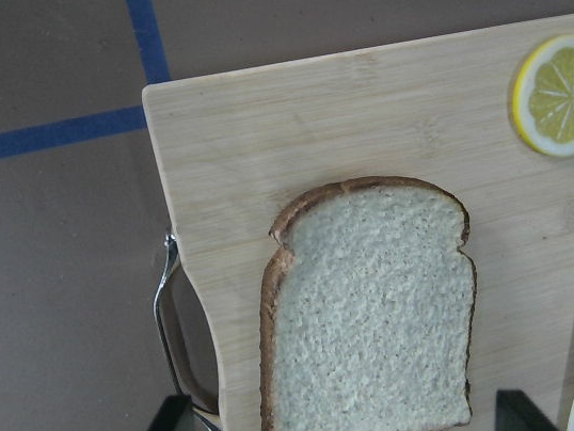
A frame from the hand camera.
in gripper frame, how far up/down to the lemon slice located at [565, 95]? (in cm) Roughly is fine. 11 centimeters up
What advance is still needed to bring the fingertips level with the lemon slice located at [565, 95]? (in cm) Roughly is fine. 9 centimeters
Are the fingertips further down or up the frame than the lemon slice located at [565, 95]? down
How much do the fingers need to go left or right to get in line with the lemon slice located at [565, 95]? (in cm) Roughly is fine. 12 centimeters to the right
